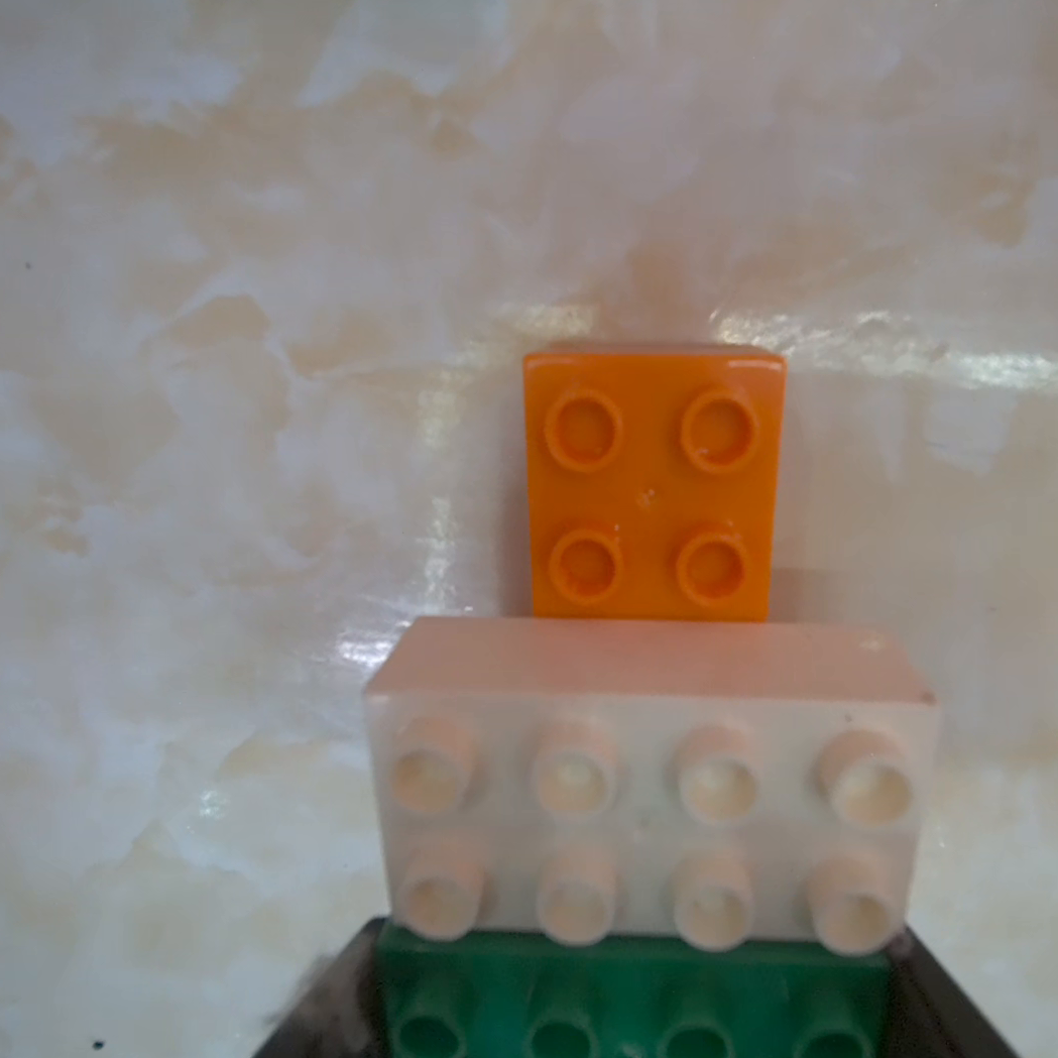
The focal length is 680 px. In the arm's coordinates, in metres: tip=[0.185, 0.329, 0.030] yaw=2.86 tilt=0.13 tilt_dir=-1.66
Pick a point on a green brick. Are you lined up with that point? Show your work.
Green brick: pixel (649, 1039)
Going straight down, the gripper lands at: (622, 964)
Gap right in the image ~ 0.003 m
Gap up in the image ~ 0.009 m (measured in the arm's xy plane; from this camera angle, the point appears below the landing spot)
Image right, in the arm's axes = (cos(yaw), sin(yaw)) = (cos(2.86), sin(2.86)) = (-0.961, 0.278)
Image up, in the arm's axes = (-sin(yaw), cos(yaw)) = (-0.278, -0.961)
Move = gap right * image right + gap up * image up = 0.003 * (-0.961, 0.278) + 0.009 * (-0.278, -0.961) = (-0.005, -0.008) m
Goal = tip + move = (0.185, 0.329) + (-0.005, -0.008) = (0.180, 0.321) m
Distance to move = sqrt((-0.005)**2 + (-0.008)**2) = 0.009 m
Lined up (within 0.02 m)? 0.009 < 0.02, so yes
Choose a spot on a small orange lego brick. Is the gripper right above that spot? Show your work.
Small orange lego brick: pixel (649, 430)
Going straight down, the gripper lands at: (622, 964)
Gap right in the image ~ 0.002 m
Gap up in the image ~ 0.069 m
Image right, in the arm's axes = (cos(yaw), sin(yaw)) = (cos(2.86), sin(2.86)) = (-0.961, 0.278)
Image up, in the arm's axes = (-sin(yaw), cos(yaw)) = (-0.278, -0.961)
Move = gap right * image right + gap up * image up = 0.002 * (-0.961, 0.278) + 0.069 * (-0.278, -0.961) = (-0.021, -0.066) m
Goal = tip + move = (0.185, 0.329) + (-0.021, -0.066) = (0.164, 0.263) m
Distance to move = sqrt((-0.021)**2 + (-0.066)**2) = 0.069 m
Lined up (within 0.02 m)? 0.069 >= 0.02, so no
